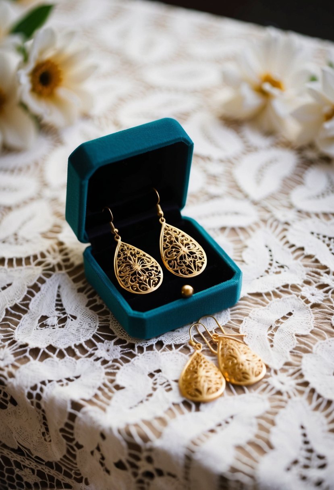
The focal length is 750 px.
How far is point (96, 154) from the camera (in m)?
0.317
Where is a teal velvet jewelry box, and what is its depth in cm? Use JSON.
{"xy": [140, 226], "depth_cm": 35.9}
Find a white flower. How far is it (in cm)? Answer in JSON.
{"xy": [267, 82], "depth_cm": 42.5}
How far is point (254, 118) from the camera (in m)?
0.445
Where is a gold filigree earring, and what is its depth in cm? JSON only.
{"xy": [179, 249], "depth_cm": 34.3}
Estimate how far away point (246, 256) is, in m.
0.363
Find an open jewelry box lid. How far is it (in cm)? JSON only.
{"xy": [126, 174], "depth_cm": 35.3}
